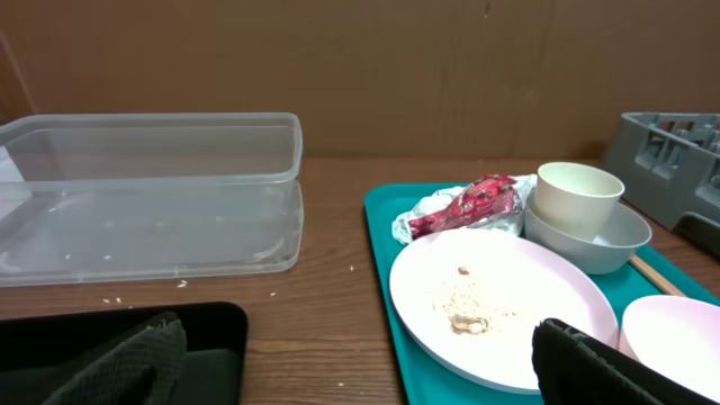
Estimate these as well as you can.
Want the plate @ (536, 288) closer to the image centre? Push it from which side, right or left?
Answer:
right
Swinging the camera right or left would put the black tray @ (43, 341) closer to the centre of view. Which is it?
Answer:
left
